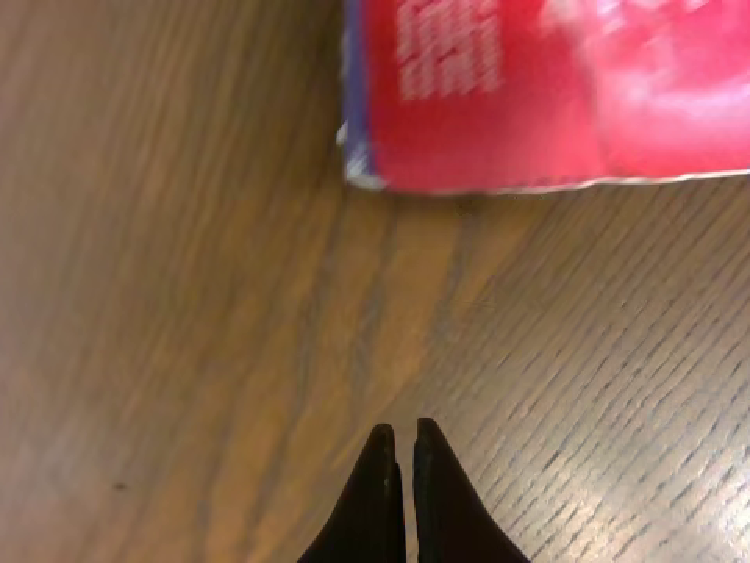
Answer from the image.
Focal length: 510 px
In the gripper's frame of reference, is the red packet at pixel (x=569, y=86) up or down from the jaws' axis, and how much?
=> 2.5 in up
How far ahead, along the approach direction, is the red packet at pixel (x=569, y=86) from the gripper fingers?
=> About 1.6 in
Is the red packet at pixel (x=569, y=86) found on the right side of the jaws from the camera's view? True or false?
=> True
